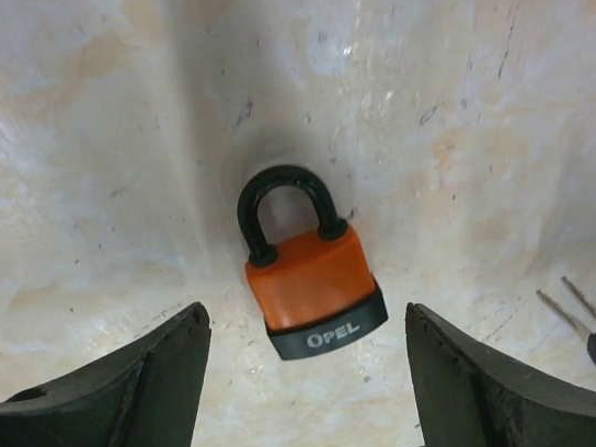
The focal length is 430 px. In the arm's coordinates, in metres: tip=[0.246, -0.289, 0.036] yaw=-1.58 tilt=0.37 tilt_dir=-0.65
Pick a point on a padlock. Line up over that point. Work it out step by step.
Padlock: at (316, 289)
Spot straight below the gripper: (306, 308)
Error right in the picture ≈ 0.004 m
Error up in the picture ≈ 0.007 m
Picture right, in the arm's axes = (cos(yaw), sin(yaw)) = (cos(-1.58), sin(-1.58)) = (-0.009, -1.000)
Picture up, in the arm's axes = (-sin(yaw), cos(yaw)) = (1.000, -0.009)
Move = error right × picture right + error up × picture up = 0.004 × (-0.009, -1.000) + 0.007 × (1.000, -0.009) = (0.007, -0.004) m
New position = tip + move = (0.246, -0.289) + (0.007, -0.004) = (0.253, -0.293) m
Distance to move = √(0.007² + (-0.004)²) = 0.008 m
Lined up already (within 0.02 m)? 0.008 < 0.02, so yes
